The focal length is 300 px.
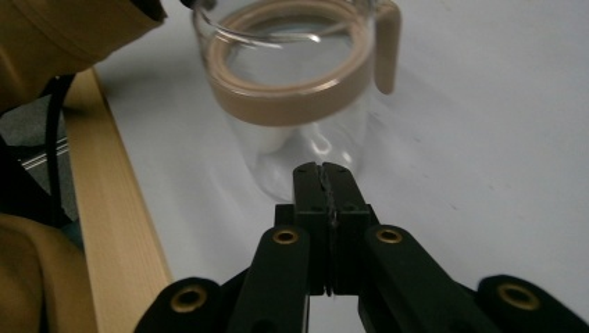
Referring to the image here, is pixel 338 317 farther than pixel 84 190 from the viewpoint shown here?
No

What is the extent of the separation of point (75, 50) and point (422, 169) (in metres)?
0.266

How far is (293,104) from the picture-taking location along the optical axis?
0.118 meters

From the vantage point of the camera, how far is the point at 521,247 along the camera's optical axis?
16.1 cm

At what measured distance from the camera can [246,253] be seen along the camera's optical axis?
177 millimetres

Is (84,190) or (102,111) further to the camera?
(102,111)

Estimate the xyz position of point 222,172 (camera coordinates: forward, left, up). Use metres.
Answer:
(0.213, 0.050, -0.005)

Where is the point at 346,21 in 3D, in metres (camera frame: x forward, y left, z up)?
(0.141, -0.025, 0.068)

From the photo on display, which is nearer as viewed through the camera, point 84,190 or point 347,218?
point 347,218

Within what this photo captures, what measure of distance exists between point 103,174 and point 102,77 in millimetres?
124

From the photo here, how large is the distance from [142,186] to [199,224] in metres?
0.056

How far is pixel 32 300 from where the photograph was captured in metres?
0.213

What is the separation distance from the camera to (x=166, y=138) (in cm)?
23.7

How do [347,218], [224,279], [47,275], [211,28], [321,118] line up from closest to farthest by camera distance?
[347,218]
[321,118]
[211,28]
[224,279]
[47,275]

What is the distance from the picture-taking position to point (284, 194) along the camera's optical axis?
0.637ft

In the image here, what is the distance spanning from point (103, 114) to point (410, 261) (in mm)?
291

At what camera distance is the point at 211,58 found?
5.32 inches

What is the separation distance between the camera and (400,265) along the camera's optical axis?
60mm

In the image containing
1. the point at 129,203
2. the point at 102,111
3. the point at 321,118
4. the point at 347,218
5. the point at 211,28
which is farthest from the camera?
the point at 102,111

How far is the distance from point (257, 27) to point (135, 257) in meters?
0.155

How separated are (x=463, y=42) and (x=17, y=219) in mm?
426

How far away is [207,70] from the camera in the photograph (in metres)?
0.133

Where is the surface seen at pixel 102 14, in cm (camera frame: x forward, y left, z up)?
(21.4, 13.7, 10.8)
